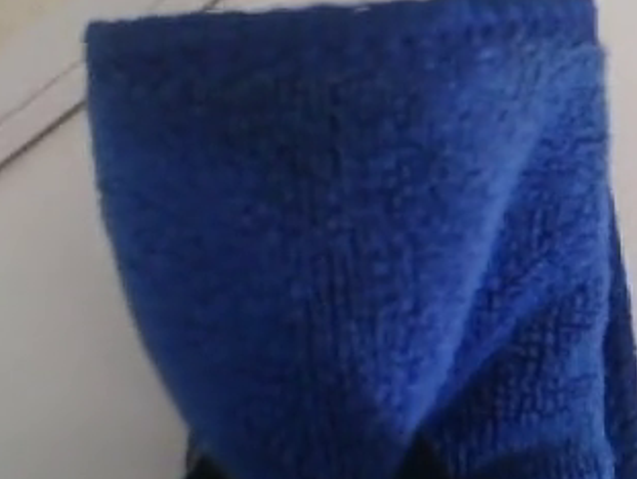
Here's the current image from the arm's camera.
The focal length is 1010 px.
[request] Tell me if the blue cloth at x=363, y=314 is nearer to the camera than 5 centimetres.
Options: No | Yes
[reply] No
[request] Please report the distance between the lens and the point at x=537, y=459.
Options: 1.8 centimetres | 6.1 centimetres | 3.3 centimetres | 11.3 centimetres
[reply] 11.3 centimetres
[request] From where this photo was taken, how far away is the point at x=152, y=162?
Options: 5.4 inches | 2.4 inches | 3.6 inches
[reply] 3.6 inches
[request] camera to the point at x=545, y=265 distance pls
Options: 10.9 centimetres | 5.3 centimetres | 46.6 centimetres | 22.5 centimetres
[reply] 10.9 centimetres
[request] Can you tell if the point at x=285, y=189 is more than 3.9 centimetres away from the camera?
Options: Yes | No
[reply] Yes
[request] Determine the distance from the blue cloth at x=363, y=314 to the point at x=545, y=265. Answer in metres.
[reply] 0.026 metres
